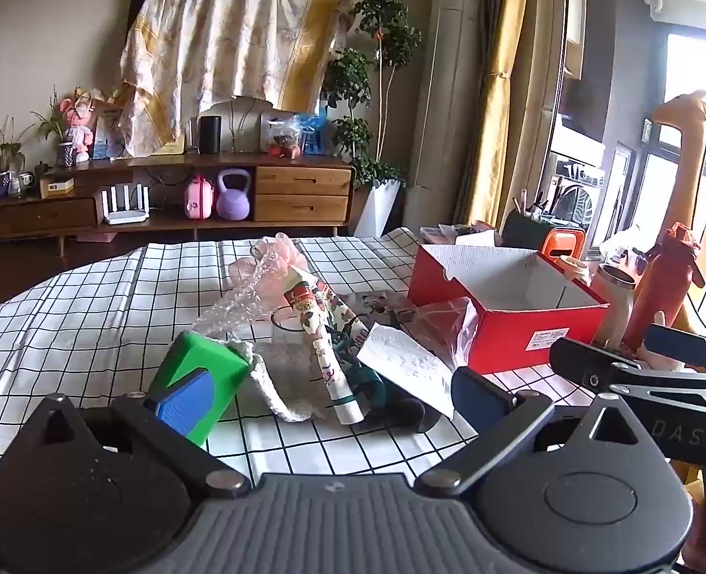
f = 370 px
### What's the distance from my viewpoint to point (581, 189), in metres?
2.03 m

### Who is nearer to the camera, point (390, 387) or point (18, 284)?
point (390, 387)

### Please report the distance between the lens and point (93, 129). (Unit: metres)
1.52 m

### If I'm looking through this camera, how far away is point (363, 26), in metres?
1.58 m

